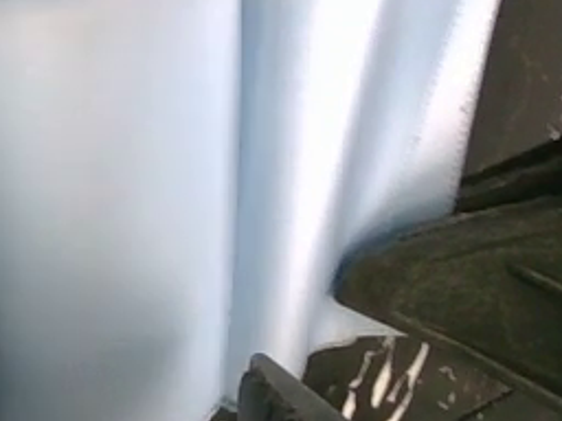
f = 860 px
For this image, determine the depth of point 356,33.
The camera is 16.5 cm from point 356,33.

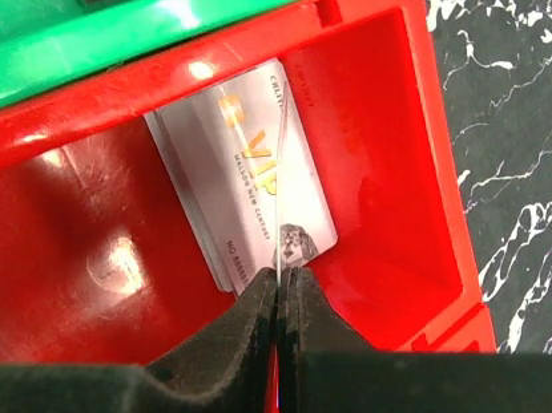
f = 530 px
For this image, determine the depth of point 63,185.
The camera is 18.2 cm from point 63,185.

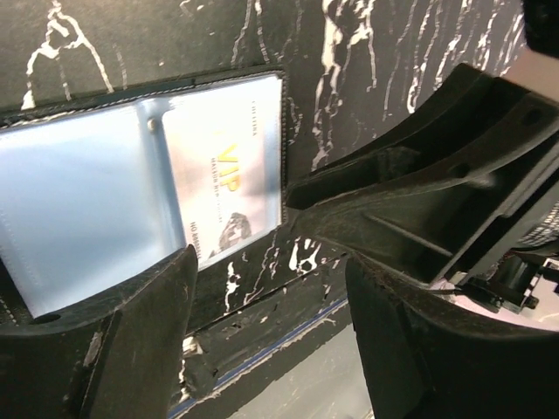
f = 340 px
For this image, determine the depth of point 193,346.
The camera is 23.6 cm from point 193,346.

